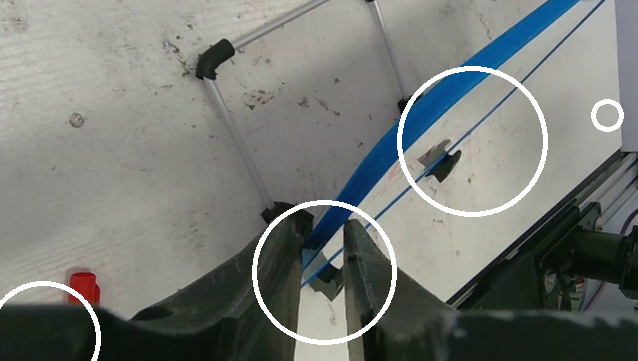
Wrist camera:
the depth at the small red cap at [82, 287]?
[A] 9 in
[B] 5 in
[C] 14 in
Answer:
[A] 9 in
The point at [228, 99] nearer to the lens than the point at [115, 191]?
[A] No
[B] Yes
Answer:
[A] No
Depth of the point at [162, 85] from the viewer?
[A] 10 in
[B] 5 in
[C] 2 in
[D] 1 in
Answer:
[A] 10 in
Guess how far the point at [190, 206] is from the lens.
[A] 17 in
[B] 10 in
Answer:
[B] 10 in
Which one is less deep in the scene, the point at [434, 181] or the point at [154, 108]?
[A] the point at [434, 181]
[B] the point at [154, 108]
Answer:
[B] the point at [154, 108]
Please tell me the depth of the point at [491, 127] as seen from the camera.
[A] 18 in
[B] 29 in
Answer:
[A] 18 in
